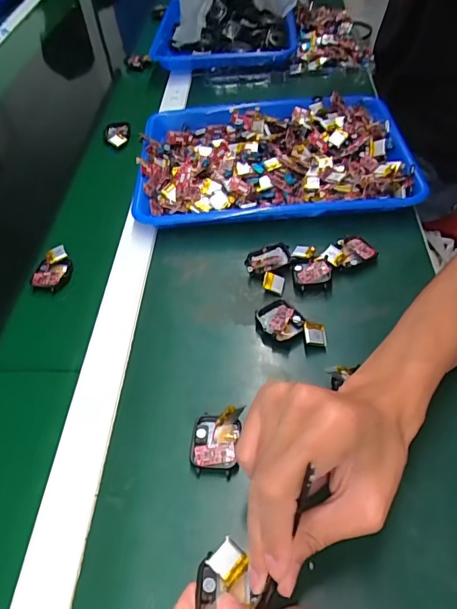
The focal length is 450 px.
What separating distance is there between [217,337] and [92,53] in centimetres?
158.7

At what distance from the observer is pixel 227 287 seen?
1.541 feet

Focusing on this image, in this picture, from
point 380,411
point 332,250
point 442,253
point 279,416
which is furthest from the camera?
point 442,253

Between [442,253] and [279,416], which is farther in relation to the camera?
[442,253]

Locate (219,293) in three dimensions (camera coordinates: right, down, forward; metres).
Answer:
(-0.009, -0.011, 0.466)

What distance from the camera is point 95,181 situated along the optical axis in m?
0.677

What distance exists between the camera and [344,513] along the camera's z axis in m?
0.248

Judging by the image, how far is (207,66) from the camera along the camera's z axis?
0.769 m

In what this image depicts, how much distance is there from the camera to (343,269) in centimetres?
45.9

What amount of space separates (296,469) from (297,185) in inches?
14.72

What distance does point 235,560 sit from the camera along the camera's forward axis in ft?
0.886

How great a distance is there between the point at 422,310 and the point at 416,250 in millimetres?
141

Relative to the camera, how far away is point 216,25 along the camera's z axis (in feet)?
2.701

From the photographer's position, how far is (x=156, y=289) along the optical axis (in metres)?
0.472

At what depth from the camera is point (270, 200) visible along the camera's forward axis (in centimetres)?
53.2

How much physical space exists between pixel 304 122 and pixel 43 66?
160.9cm

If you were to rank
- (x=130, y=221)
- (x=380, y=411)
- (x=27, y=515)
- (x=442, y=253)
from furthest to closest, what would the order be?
1. (x=442, y=253)
2. (x=130, y=221)
3. (x=27, y=515)
4. (x=380, y=411)

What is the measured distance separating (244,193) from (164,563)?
36.7 centimetres

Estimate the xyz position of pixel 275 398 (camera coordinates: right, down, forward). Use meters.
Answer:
(0.027, 0.054, 0.262)

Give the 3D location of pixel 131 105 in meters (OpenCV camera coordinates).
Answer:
(-0.197, -0.402, 0.922)

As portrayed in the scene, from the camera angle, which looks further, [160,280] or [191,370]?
[160,280]

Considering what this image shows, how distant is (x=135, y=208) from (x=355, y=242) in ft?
0.799

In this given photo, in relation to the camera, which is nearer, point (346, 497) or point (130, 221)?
point (346, 497)
